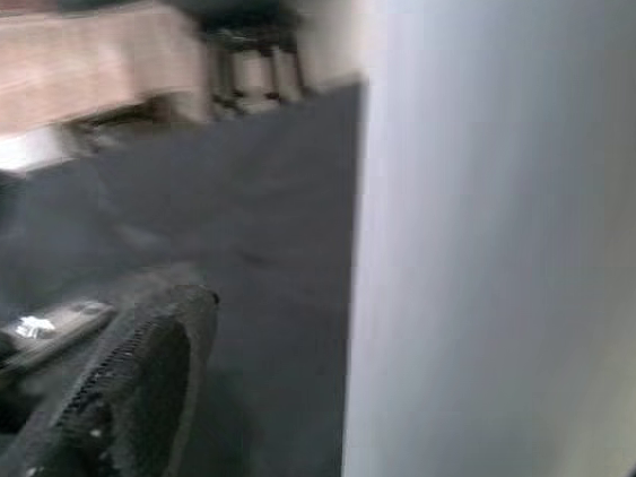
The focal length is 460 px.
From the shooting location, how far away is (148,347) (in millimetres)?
71

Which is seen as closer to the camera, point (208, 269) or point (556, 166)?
point (556, 166)

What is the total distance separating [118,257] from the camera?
29.5 cm

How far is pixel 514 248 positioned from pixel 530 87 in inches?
1.21

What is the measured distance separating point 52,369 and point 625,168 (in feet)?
0.546

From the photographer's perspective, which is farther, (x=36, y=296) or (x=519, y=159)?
(x=36, y=296)

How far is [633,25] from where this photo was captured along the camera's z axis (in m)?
0.064

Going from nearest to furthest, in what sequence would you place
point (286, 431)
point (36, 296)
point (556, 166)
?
point (556, 166)
point (286, 431)
point (36, 296)

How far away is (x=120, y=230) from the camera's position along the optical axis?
1.044 ft

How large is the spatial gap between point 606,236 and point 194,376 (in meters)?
0.066

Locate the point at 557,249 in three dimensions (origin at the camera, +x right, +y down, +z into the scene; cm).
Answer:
(2.8, 0.1, 5.3)

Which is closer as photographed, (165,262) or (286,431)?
(286,431)

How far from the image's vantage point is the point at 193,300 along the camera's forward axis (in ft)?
0.278

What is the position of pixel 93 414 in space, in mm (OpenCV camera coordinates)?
(-31, 24, 62)

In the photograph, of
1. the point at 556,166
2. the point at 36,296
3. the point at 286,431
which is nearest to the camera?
the point at 556,166

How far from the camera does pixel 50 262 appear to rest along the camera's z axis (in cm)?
28.9

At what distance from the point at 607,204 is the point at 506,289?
0.048 ft

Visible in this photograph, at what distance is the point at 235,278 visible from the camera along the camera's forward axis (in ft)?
0.907

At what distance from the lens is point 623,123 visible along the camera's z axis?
7.0 centimetres

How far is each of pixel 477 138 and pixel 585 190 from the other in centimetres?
2.8

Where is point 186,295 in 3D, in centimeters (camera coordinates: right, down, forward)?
(-2.5, 1.1, 8.8)

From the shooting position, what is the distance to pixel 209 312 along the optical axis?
8.6 centimetres
